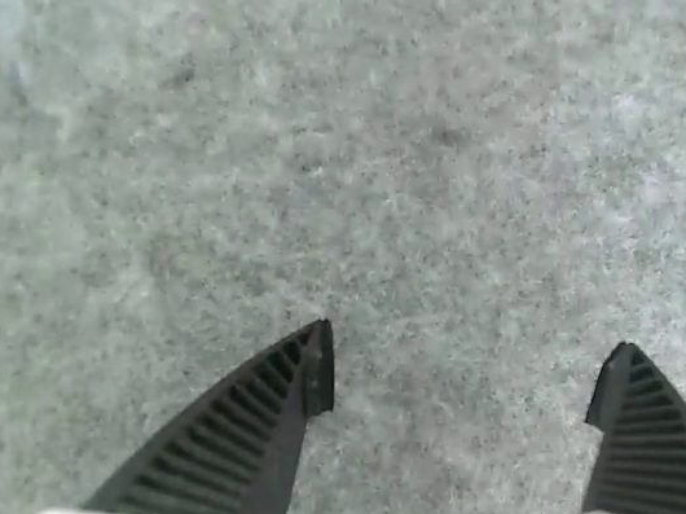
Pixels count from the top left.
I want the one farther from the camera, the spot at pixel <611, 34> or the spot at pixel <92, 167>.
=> The spot at pixel <611, 34>.
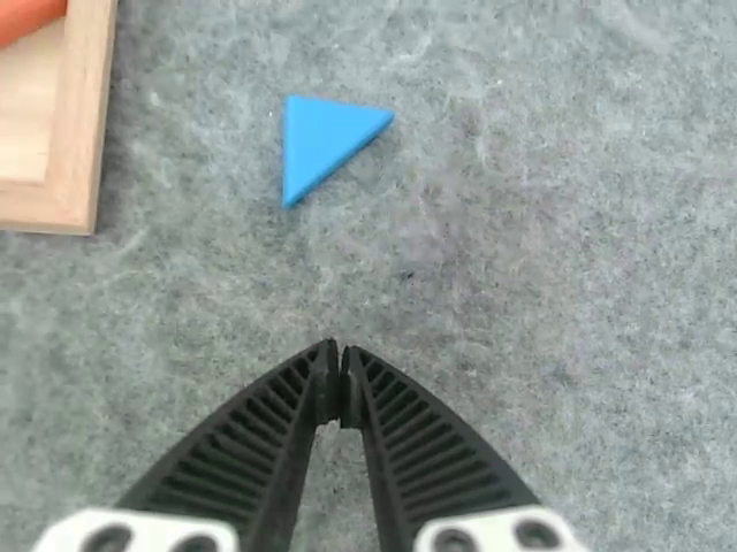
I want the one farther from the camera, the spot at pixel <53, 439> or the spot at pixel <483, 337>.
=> The spot at pixel <483, 337>.
